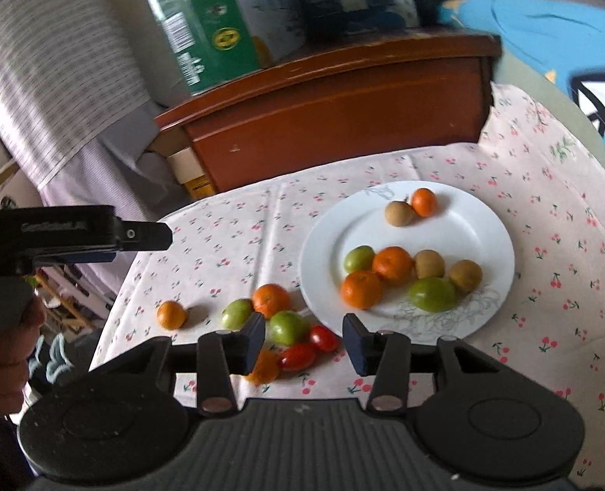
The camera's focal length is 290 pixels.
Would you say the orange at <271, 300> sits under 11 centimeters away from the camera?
No

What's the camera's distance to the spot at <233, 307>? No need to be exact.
25 centimeters

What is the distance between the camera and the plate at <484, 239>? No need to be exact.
23 centimeters

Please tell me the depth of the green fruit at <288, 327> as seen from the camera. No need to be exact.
22 centimeters

